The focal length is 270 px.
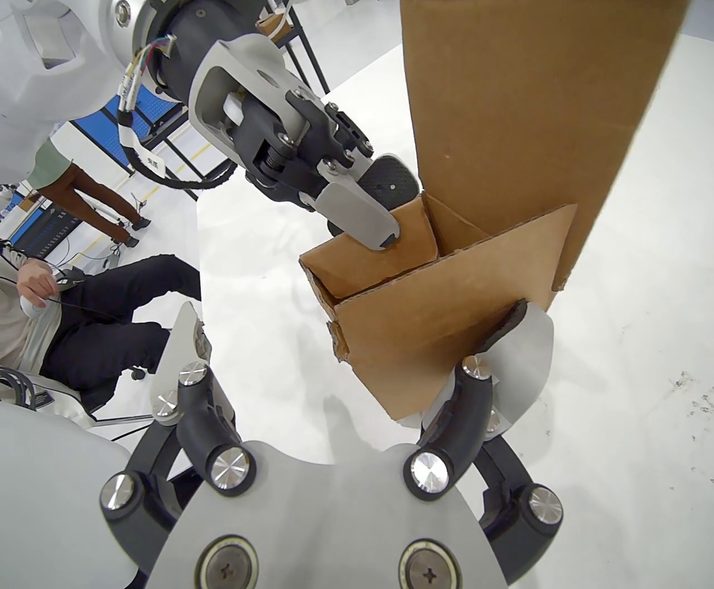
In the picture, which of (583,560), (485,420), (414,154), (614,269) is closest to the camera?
(485,420)

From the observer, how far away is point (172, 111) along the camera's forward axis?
120.1 cm

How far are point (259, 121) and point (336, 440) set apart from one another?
0.18 metres

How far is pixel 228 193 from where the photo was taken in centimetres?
45.0

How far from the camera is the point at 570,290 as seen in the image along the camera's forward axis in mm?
155

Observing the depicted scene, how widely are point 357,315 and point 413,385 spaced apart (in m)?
0.06

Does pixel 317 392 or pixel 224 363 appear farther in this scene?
pixel 224 363

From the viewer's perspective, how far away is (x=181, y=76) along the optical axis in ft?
0.42

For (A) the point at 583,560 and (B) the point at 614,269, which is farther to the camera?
(B) the point at 614,269

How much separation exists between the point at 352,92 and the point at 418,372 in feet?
1.56

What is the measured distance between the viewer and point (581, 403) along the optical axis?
0.13m

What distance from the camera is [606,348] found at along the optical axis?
133mm

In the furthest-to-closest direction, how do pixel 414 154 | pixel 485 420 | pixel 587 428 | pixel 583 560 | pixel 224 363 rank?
1. pixel 414 154
2. pixel 224 363
3. pixel 587 428
4. pixel 583 560
5. pixel 485 420

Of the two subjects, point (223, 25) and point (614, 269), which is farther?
point (614, 269)

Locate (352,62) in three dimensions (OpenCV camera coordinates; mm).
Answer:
(103, -1798, 2042)

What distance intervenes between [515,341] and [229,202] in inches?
17.59

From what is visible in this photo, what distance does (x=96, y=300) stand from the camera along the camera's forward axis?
0.79 m

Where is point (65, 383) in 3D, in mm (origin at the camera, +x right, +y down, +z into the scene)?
(-694, 234, 669)

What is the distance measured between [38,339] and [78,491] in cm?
71.3

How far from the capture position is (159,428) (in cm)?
8.0

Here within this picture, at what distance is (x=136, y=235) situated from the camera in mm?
2434

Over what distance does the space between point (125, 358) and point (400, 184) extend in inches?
33.41

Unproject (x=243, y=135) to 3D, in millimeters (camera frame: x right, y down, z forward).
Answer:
(-43, -69, 119)
